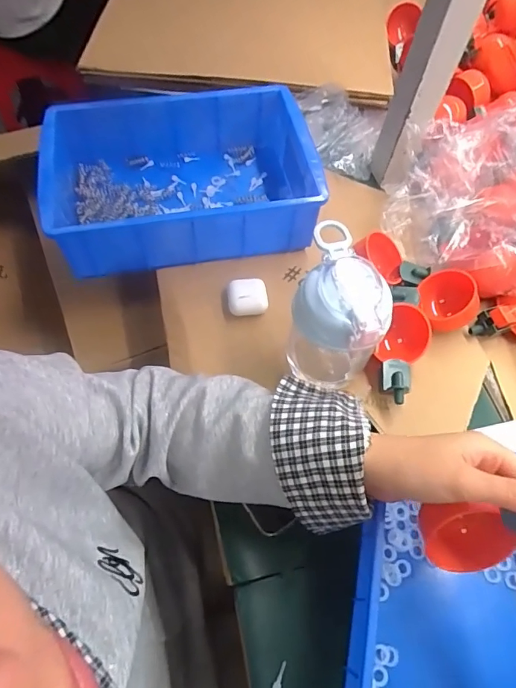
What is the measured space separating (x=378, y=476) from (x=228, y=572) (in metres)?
0.168

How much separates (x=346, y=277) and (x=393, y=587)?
25.8cm

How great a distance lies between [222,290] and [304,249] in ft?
0.385

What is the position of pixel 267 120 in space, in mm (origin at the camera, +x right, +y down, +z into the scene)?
(13, -301, 603)

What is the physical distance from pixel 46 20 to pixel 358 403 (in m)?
1.438

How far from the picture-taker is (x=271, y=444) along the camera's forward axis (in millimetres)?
335

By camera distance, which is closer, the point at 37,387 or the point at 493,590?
the point at 37,387

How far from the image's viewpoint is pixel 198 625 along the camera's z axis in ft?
1.697

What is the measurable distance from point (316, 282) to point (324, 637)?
287mm

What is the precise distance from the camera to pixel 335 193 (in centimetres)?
60.5

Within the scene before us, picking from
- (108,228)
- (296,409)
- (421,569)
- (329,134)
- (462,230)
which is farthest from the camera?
(329,134)

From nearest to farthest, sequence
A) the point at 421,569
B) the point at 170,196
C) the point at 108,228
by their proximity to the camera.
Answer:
the point at 421,569 → the point at 108,228 → the point at 170,196

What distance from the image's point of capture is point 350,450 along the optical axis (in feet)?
1.011

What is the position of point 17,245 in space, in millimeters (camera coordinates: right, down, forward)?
(-428, -176, 800)

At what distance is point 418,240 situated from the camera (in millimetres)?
519

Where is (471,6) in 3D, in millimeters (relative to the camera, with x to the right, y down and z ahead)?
(208, -330, 438)

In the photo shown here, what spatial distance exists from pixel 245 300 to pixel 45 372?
0.228m

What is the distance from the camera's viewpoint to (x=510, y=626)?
0.366m

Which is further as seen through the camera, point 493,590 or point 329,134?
point 329,134

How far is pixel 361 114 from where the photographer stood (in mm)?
672

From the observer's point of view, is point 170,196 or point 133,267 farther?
point 170,196

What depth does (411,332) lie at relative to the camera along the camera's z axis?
0.460 meters

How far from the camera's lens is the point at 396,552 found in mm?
386
